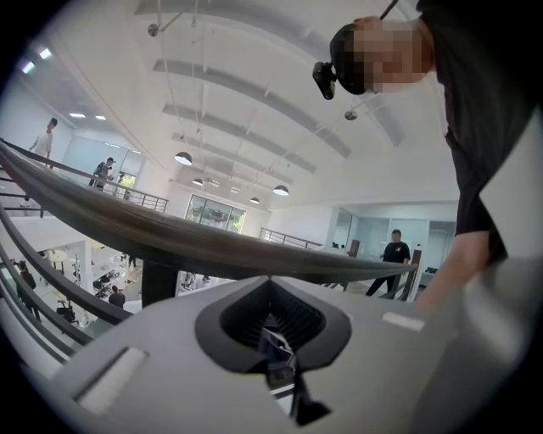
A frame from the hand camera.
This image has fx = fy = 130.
Estimate depth: the spot at pixel <326, 119>. (in m)

2.36

Camera-to-spot at pixel <303, 198> range? (in m)

4.76

Range to the spot at pixel <355, 231>? (in m)

4.29

Along the viewing direction, how far away is the spot at pixel <245, 142>? (in m)

3.83

Say how much deeper the spot at pixel <375, 233> sits than the spot at pixel <359, 185>. (in m)

0.98

For this image, determine the depth of the spot at pixel <257, 175>. (in m)

5.56

